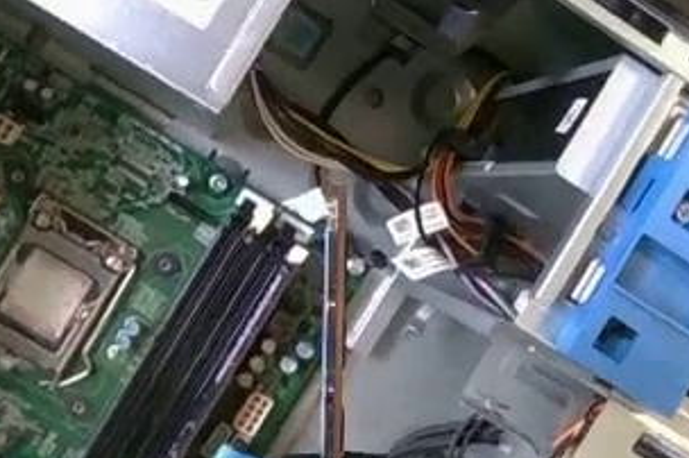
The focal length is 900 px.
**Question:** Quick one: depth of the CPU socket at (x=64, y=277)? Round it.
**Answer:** roughly 0.39m

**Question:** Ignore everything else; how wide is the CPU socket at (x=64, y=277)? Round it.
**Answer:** roughly 0.05m

